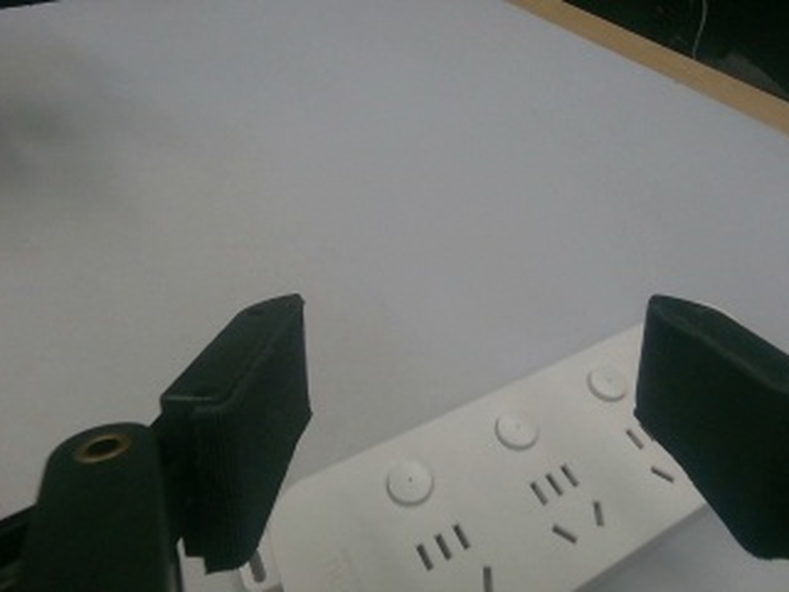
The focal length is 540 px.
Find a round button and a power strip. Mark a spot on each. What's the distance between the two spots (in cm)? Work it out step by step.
Round button: at (408, 482), depth: about 17.3 cm
Power strip: at (516, 494), depth: about 17.4 cm
Gap in the image plane: about 3.5 cm
Depth gap = 17.4 - 17.3 = 0.1 cm
Distance = sqrt(gap in the image plane^2 + depth gap^2) = sqrt(3.5^2 + 0.1^2) = 3.5 cm
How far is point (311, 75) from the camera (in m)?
0.415
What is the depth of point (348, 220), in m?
0.305
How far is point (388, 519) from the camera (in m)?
0.166
